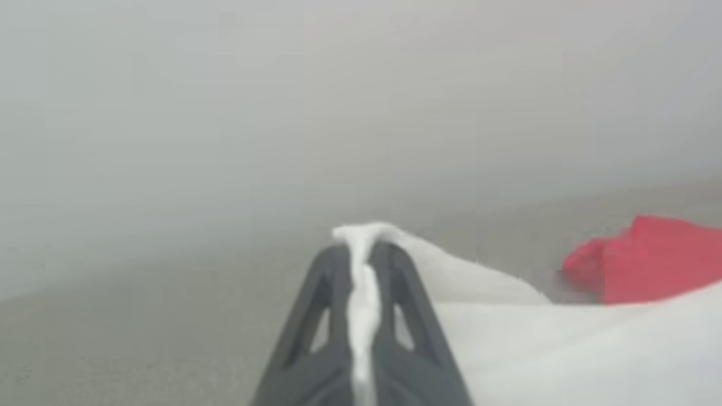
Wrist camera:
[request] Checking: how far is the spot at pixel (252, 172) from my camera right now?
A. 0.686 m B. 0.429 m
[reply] A. 0.686 m
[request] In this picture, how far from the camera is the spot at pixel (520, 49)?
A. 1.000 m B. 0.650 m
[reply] B. 0.650 m
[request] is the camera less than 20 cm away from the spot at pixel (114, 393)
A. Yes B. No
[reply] B. No
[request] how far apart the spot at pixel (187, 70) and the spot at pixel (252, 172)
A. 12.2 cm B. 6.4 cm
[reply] A. 12.2 cm
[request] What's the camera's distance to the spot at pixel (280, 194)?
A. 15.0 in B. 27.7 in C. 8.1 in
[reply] B. 27.7 in
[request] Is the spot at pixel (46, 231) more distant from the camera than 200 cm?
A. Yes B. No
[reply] B. No
